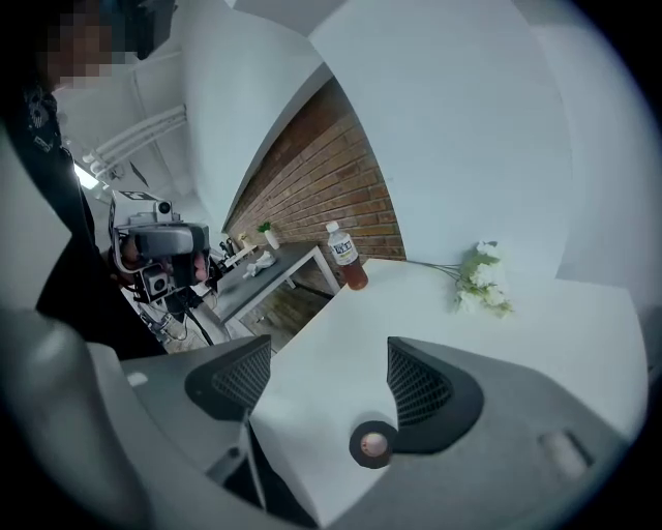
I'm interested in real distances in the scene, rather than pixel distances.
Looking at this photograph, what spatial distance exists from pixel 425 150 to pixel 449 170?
6.1 cm

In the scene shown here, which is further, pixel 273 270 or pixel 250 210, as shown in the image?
pixel 250 210

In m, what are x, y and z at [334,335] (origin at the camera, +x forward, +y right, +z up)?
(0.346, 0.007, -0.170)

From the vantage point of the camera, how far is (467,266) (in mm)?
259

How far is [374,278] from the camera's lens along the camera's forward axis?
44.7cm

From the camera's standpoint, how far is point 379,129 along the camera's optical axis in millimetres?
278

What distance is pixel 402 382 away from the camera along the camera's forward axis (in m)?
0.067

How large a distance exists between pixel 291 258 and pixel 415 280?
2.570 ft

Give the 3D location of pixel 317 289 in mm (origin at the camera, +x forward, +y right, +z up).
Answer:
(1620, -154, -274)

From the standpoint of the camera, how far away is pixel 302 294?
6.124ft

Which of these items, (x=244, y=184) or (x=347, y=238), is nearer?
(x=347, y=238)

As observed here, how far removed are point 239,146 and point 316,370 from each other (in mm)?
1078

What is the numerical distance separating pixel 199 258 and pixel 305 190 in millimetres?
758

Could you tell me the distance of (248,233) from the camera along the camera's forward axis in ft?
6.764

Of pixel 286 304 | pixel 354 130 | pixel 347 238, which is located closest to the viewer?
pixel 347 238

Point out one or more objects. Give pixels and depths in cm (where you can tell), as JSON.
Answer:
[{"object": "drink bottle", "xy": [345, 258], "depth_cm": 38.8}, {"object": "tape", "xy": [372, 444]}]

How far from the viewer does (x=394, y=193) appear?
34.9cm

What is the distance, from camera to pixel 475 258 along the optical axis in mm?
252
